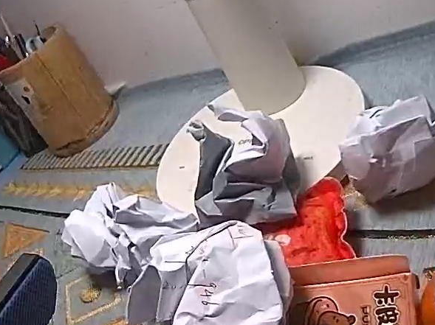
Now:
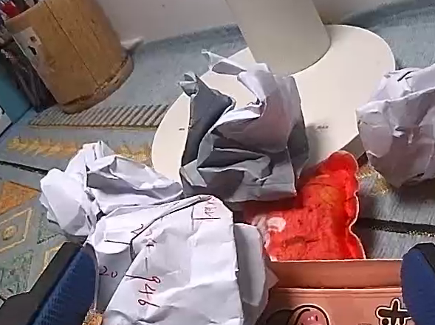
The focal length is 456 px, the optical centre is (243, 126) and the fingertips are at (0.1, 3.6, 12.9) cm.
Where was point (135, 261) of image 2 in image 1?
[194, 273]
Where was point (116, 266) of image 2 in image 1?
[175, 280]
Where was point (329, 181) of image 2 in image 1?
[321, 202]
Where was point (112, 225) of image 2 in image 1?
[166, 250]
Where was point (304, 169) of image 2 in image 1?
[299, 193]
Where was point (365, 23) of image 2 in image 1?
[333, 62]
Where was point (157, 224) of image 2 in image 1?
[205, 244]
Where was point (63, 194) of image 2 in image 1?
[88, 232]
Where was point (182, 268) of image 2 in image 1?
[231, 274]
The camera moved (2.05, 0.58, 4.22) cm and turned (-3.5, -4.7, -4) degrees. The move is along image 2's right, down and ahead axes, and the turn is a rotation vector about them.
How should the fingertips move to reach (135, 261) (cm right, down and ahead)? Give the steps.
Same point in image 1: (194, 273)
Lens distortion: significant, but it mostly cancels in the depth
Corrected for the turn = (194, 273) rotated by (3.5, 4.7, 4) degrees = (223, 240)
Parallax in x = 223 - 135 = 88 px
Pixels from centre = 223 - 243 = -20 px
Depth = (focal length * move right - pixels from centre * move ahead) / parallax = (456 * 2.05 - (-20) * 4.22) / 88 = (934.8 - (-84.4)) / 88 = 1019.2 / 88 = 11.6 cm
Right of the camera ~ -2.9 cm
Down from the camera ~ 3.6 cm
From the fingertips = (right, down, depth) - fingertips = (-2.9, 3.6, 11.6) - (0.1, 3.6, 12.9) = (-3.0, 0.0, -1.3) cm
Between the fingers? maybe
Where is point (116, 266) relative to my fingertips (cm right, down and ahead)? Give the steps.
Same point in image 1: (175, 280)
Lens distortion: significant, but it mostly cancels in the depth
Corrected for the turn = (175, 280) rotated by (3.5, 4.7, 4) degrees = (204, 245)
Parallax in x = 204 - 116 = 88 px
Pixels from centre = 204 - 243 = -39 px
Depth = (focal length * move right - pixels from centre * move ahead) / parallax = (456 * 2.05 - (-39) * 4.22) / 88 = (934.8 - (-164.58)) / 88 = 1099.38 / 88 = 12.5 cm
Right of the camera ~ -3.7 cm
Down from the camera ~ 4.1 cm
From the fingertips = (right, down, depth) - fingertips = (-3.7, 4.1, 12.5) - (0.1, 3.6, 12.9) = (-3.8, 0.5, -0.4) cm
Between the fingers? maybe
